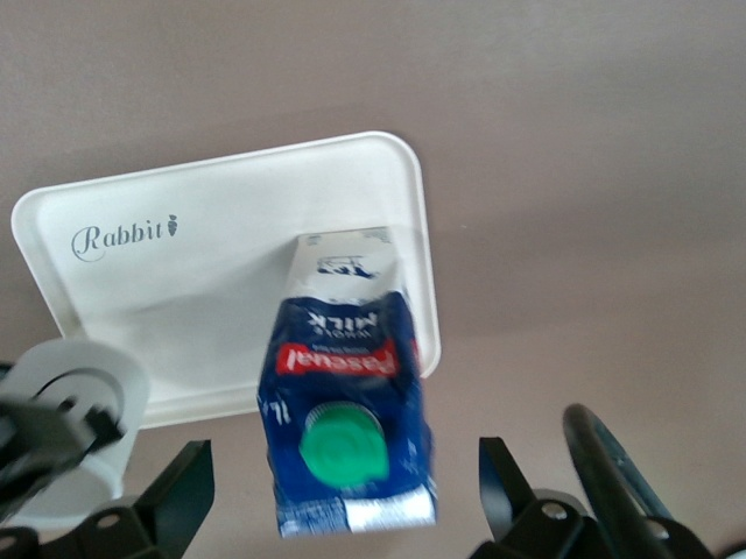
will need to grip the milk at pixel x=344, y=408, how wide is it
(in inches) about 2.9 in
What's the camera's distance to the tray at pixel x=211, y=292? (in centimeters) about 37.2 cm
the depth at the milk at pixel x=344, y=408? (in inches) about 7.1 in
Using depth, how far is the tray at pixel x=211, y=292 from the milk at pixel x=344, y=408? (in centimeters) about 23.0 cm
